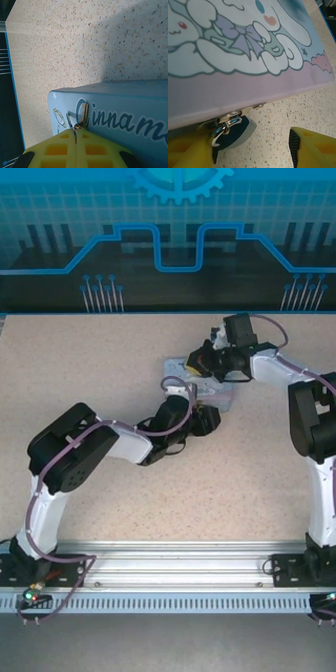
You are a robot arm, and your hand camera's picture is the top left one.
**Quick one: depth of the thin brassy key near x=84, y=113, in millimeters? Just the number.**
88

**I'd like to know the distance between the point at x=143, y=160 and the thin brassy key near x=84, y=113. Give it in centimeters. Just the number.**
4.0

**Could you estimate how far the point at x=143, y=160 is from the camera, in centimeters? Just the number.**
6.2

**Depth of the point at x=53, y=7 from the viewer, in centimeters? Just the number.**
24.2

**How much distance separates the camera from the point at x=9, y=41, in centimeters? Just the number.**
53.4

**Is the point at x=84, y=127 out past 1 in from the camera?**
yes

